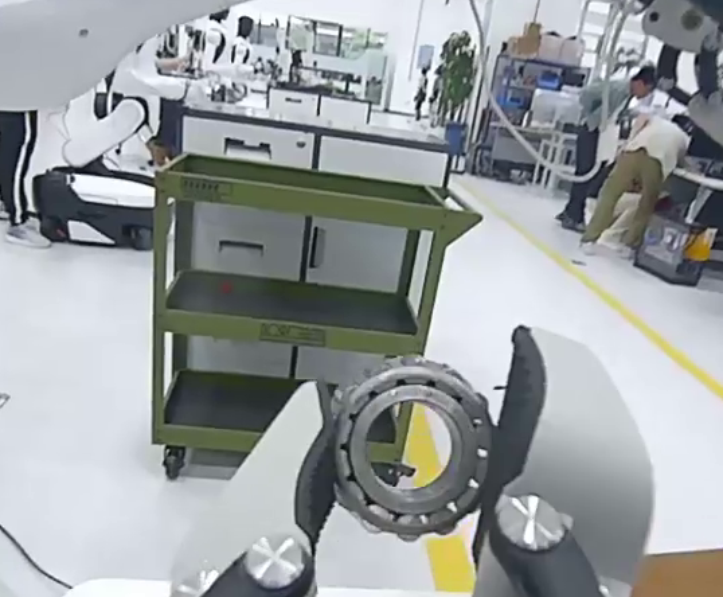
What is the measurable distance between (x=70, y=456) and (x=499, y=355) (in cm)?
161.9

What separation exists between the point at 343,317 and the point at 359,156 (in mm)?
417

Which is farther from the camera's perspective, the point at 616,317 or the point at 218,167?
the point at 616,317

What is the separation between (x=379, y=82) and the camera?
5.67 m

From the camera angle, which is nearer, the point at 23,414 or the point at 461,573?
the point at 461,573

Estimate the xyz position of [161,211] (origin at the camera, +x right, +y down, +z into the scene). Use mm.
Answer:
(-433, -181, 1431)

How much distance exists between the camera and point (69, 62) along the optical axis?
1.325 ft

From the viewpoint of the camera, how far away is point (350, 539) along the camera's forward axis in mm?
1467

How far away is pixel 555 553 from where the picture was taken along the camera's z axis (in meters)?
0.08

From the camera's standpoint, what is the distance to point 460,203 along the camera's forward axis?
1485mm

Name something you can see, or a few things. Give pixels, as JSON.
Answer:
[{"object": "roller bearing", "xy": [403, 463]}]

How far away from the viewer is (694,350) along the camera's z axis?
9.718ft

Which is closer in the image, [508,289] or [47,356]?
[47,356]

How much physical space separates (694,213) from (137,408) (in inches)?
138.27

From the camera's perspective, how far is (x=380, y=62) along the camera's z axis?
5.71 m

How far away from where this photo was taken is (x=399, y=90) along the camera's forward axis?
5761 millimetres

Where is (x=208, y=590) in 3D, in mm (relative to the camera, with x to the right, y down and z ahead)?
(-20, 38, 80)

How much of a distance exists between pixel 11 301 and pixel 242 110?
1410 millimetres
